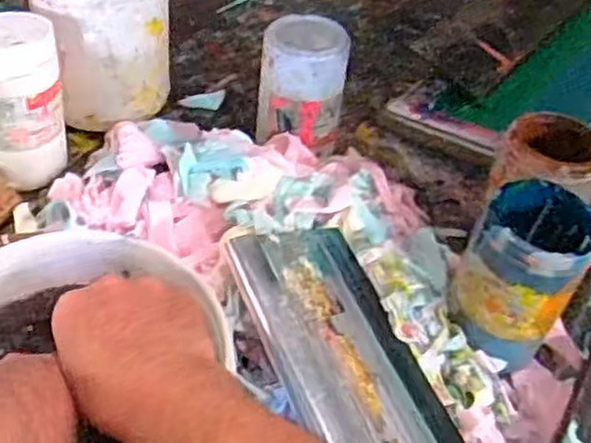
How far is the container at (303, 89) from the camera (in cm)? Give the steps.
Endpoints: (322, 16), (308, 147)
Real size ~ 15.0 cm
Size in pixels = sqrt((322 - 308)**2 + (147 - 16)**2) = 132 px
Focal length ~ 740 px
Distance = focal length * real size / size in pixels = 740 * 15.0 / 132 = 84.1 cm
